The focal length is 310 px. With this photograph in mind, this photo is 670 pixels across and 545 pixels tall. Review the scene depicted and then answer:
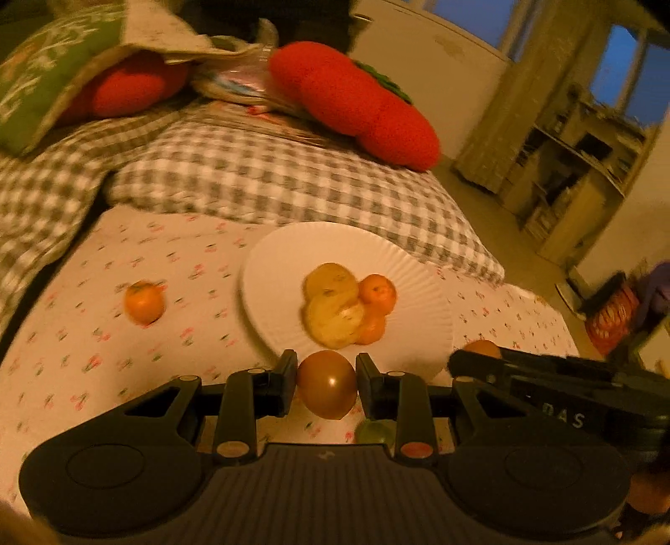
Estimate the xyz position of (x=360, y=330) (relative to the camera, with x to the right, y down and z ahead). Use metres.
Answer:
(0.026, 0.033, 0.232)

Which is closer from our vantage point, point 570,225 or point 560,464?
point 560,464

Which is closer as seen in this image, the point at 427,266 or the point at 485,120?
the point at 427,266

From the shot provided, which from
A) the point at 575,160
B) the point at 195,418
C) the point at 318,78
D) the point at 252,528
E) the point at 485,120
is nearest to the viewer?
the point at 252,528

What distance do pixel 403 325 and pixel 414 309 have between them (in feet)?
0.08

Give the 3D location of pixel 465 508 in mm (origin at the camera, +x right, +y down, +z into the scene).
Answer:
(25, 40, 41)

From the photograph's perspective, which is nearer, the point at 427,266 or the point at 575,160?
the point at 427,266

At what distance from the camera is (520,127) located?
158.5cm

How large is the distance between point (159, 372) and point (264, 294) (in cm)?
10.4

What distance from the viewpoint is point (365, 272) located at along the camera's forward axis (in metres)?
0.33

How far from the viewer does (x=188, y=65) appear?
41.1cm

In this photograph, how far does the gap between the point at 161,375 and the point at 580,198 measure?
1.92m

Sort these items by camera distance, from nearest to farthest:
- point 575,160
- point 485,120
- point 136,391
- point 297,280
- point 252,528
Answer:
point 252,528, point 136,391, point 297,280, point 575,160, point 485,120

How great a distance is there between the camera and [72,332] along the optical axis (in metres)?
0.19

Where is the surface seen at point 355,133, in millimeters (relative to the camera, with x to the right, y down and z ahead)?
(44, -222, 416)

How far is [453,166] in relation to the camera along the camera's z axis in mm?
1962

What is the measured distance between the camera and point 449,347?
252 millimetres

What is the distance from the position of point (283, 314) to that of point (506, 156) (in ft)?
7.05

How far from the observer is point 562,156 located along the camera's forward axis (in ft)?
4.97

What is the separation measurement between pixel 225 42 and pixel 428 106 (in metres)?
1.58

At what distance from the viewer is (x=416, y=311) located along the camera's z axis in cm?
29.3

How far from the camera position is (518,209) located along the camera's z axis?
6.123 feet

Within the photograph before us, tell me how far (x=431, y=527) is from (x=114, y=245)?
33.7cm
